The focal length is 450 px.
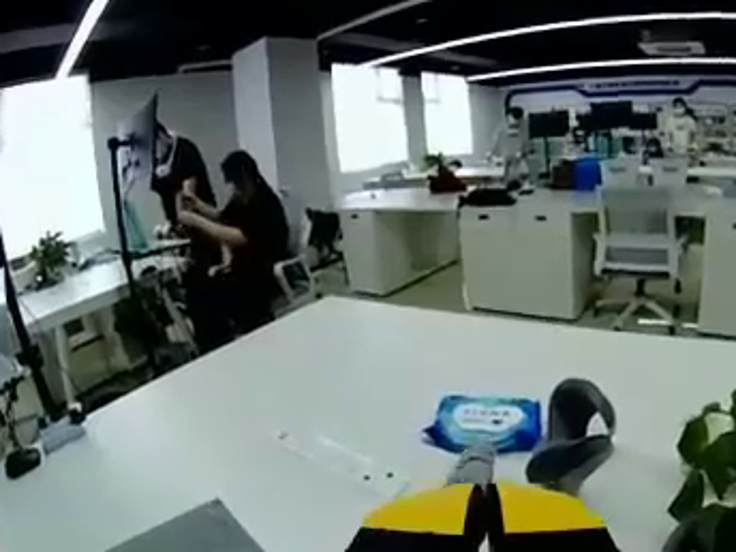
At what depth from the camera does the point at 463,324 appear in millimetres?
1082

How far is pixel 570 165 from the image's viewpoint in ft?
10.767

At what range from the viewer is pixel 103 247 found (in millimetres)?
4219

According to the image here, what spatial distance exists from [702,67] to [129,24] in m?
6.667

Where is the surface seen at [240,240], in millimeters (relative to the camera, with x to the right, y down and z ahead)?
(-696, -187, 2388)

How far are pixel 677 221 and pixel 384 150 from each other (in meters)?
4.391

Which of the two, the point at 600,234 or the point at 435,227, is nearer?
the point at 600,234

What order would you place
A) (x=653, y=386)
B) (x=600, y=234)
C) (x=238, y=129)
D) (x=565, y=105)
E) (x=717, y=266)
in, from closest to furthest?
(x=653, y=386)
(x=717, y=266)
(x=600, y=234)
(x=238, y=129)
(x=565, y=105)

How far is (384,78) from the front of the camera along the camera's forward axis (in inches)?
227.57

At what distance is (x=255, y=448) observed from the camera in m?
0.716

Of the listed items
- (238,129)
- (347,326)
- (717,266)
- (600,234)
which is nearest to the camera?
(347,326)

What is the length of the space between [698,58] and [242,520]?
655.0cm

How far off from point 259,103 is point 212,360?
12.865 feet

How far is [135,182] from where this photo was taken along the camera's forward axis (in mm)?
1963

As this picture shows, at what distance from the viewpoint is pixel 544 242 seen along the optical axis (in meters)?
2.595

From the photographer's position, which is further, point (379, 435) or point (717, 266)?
point (717, 266)

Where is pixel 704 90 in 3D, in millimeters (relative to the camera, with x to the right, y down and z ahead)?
(4258, -2527, 4358)

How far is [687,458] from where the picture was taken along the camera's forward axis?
14.95 inches

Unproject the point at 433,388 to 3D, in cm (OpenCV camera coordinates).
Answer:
(11.7, 20.8, 81.7)

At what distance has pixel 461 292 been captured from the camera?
11.440 ft

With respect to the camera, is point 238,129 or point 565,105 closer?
point 238,129

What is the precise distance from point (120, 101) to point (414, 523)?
5333mm

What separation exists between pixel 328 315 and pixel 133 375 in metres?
2.283
